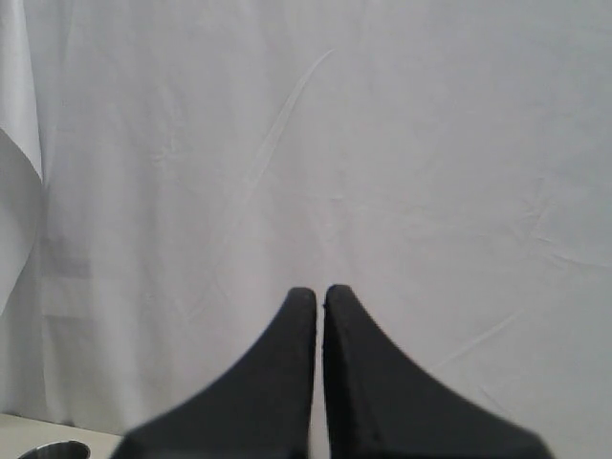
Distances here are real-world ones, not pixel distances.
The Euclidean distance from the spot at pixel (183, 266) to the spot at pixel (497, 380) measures 21.1 in.
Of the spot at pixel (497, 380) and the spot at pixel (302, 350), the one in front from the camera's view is the spot at pixel (302, 350).
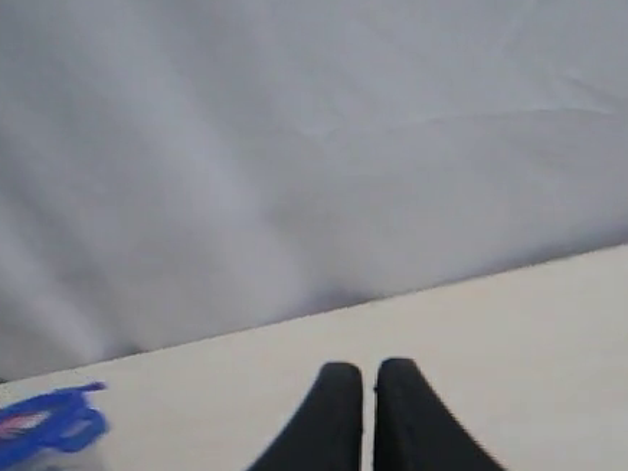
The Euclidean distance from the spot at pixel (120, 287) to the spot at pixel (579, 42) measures 21.5 in.
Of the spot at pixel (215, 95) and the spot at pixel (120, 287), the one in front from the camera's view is the spot at pixel (215, 95).
